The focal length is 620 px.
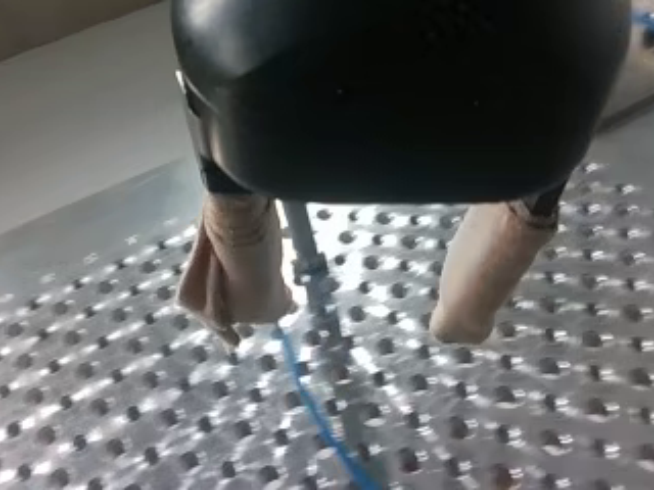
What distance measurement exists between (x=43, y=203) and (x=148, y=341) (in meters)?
0.126

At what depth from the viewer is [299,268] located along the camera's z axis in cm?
26.4

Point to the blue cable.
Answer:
(301,378)

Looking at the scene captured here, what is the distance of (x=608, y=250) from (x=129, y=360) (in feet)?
0.635

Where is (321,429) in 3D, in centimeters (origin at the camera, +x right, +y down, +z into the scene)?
(-0.2, 6.2, 20.7)

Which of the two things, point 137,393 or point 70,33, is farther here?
point 70,33

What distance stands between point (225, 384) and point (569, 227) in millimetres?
154

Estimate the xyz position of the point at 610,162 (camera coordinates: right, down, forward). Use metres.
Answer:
(0.130, -0.038, 0.286)

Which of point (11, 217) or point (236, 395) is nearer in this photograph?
point (236, 395)

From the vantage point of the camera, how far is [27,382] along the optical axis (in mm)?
240

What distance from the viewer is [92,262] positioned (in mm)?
287

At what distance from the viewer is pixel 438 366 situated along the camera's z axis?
21.9 centimetres

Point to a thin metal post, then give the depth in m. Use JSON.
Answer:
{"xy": [307, 268], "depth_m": 0.263}

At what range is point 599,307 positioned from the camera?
22.8 centimetres

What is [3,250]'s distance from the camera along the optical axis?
0.303 meters

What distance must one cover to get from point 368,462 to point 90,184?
22.0 centimetres

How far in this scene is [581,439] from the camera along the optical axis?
19.1cm

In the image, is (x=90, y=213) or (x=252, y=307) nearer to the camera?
(x=252, y=307)

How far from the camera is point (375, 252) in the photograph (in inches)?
10.45
